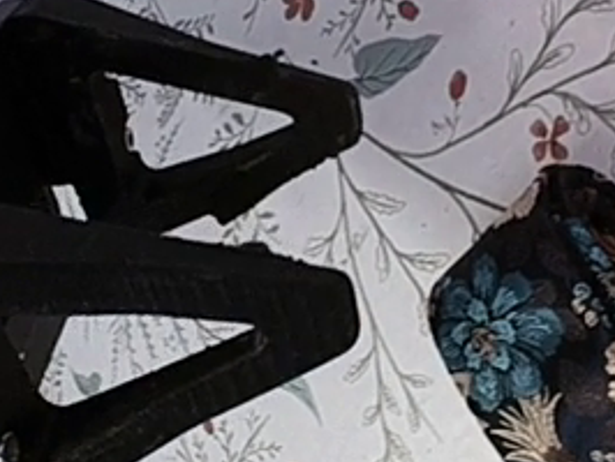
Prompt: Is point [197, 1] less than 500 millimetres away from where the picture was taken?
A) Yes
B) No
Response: A

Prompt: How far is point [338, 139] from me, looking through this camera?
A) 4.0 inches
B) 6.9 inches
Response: B

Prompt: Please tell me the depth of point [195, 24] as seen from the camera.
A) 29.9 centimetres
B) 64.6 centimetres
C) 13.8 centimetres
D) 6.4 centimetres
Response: A

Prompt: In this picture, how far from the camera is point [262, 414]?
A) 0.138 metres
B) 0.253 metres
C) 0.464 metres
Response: B

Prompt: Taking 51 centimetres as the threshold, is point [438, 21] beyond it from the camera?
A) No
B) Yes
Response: A

